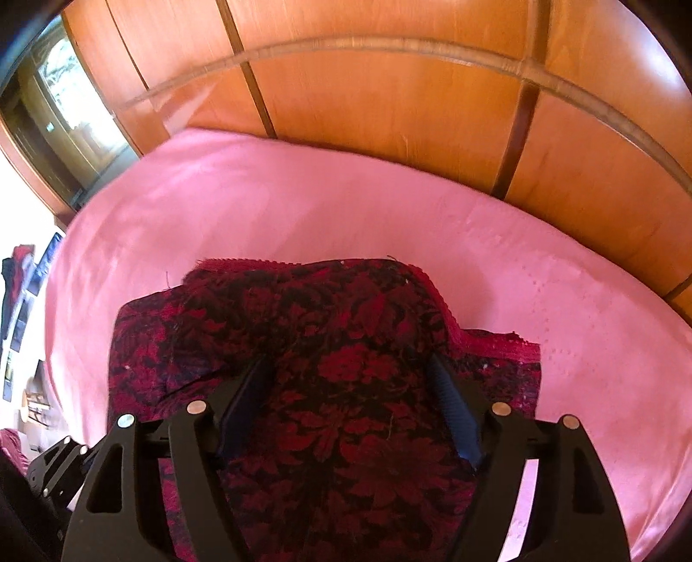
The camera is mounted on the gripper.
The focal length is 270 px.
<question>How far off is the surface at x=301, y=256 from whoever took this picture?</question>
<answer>Around 22.6 cm.</answer>
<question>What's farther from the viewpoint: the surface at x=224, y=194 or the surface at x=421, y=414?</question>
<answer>I'd go with the surface at x=224, y=194.</answer>
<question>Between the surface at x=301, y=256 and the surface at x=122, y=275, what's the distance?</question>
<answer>Straight line: 26.3 cm.</answer>
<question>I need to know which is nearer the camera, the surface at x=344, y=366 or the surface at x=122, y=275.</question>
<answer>The closer one is the surface at x=344, y=366.</answer>
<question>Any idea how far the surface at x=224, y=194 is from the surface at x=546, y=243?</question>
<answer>It comes to 35.9 cm.</answer>
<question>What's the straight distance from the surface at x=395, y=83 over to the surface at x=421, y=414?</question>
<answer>Approximately 28.2 cm.</answer>
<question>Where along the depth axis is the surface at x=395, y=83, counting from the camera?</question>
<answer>Close to 21.0 cm.</answer>
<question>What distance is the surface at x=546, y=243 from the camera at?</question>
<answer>Estimated at 20.2 cm.</answer>
